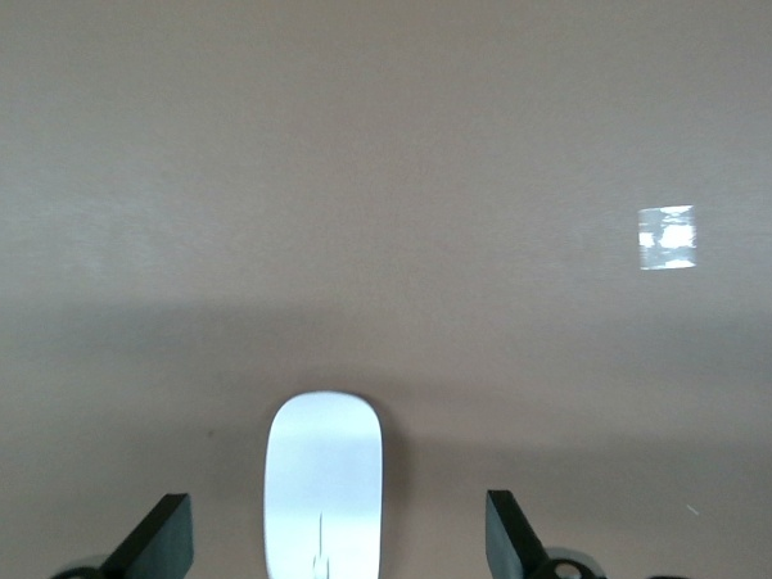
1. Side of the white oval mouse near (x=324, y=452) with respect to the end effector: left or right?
left
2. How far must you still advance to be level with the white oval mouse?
77 mm
